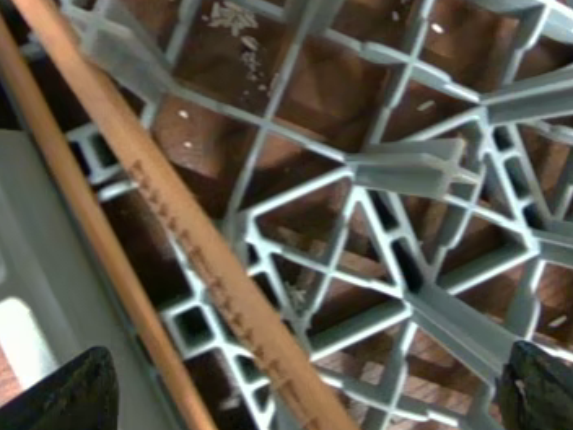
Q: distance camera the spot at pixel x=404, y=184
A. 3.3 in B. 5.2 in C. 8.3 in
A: B. 5.2 in
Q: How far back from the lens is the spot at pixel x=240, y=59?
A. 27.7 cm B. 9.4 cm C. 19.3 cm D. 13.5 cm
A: C. 19.3 cm
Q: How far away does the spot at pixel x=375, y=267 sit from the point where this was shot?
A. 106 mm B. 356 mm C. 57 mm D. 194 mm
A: D. 194 mm
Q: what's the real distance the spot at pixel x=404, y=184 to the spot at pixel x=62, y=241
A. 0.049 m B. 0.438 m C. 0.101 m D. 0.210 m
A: C. 0.101 m
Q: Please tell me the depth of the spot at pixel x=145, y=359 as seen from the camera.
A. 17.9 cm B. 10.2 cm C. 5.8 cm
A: A. 17.9 cm
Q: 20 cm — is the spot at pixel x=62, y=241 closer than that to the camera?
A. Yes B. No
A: A. Yes
